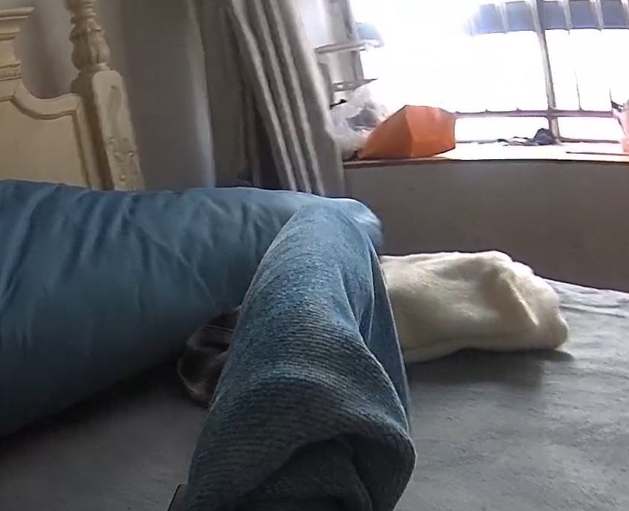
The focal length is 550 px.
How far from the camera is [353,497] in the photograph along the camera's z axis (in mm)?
80

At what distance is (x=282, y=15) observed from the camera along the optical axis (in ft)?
4.943

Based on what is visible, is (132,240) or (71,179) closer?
(132,240)

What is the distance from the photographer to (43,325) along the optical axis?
519 mm

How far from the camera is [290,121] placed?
1.529 meters

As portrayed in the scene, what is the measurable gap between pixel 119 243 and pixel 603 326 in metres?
0.614

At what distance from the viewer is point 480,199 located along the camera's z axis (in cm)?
149.2

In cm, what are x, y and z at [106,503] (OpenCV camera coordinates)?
(-17.0, 20.3, 40.1)

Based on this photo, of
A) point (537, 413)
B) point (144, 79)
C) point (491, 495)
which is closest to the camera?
point (491, 495)

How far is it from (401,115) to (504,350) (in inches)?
45.91

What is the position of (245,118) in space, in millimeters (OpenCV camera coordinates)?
(-185, -390, 1535)

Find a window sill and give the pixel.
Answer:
(572, 151)

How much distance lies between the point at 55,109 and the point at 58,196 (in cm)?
56.3

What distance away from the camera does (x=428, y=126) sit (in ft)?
5.433

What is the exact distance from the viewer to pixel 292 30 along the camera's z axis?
1532mm

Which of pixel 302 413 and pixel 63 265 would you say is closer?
pixel 302 413

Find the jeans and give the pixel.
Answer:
(302,376)

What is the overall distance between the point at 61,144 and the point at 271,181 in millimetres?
560

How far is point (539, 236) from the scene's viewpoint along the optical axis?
4.632 ft
